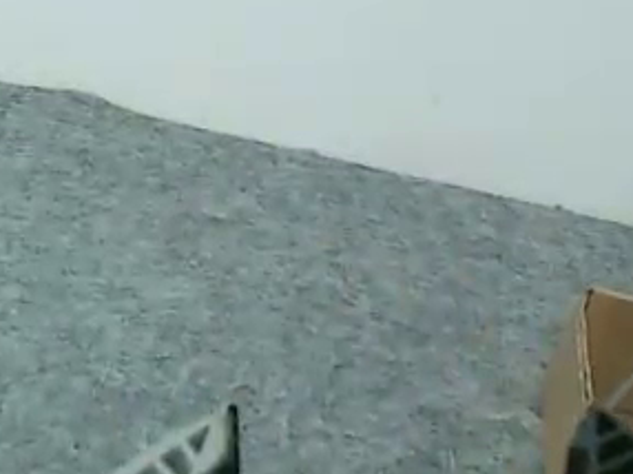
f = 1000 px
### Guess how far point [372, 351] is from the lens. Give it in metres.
Roughly 0.383 m

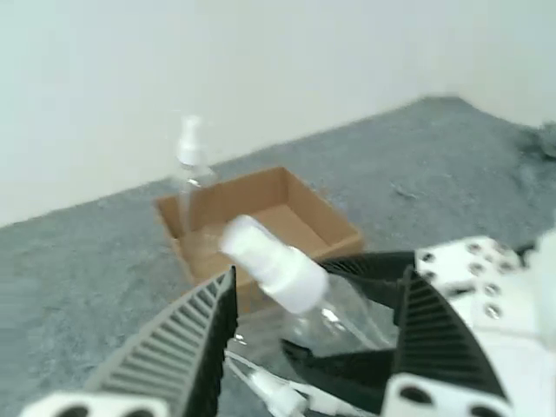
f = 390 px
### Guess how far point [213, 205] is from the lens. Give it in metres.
Roughly 0.448 m

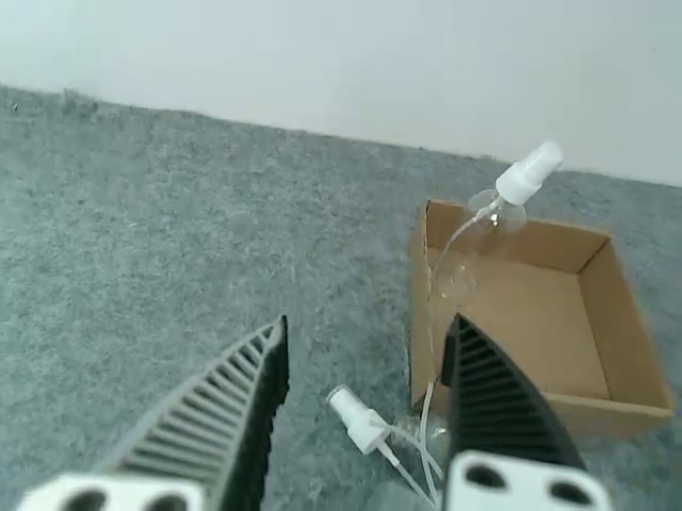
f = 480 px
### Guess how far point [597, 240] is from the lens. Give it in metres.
Roughly 0.393 m

